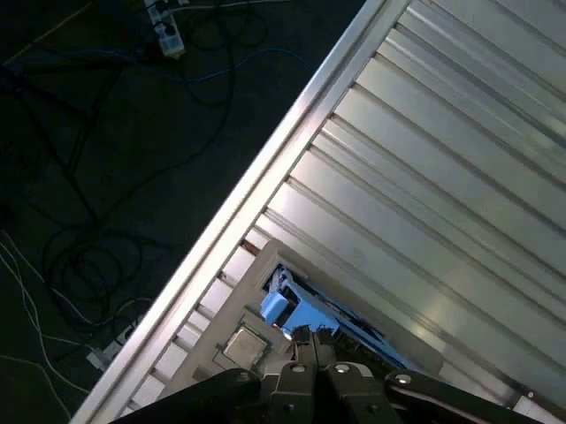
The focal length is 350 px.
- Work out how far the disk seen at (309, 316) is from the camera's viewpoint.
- approx. 198 mm
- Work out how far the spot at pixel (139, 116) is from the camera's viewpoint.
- approx. 1159 mm
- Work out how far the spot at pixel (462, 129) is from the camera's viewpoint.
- approx. 361 mm
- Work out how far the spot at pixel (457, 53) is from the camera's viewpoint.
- approx. 362 mm
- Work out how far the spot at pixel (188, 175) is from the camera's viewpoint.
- approx. 1160 mm
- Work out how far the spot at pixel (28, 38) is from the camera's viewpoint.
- approx. 1144 mm
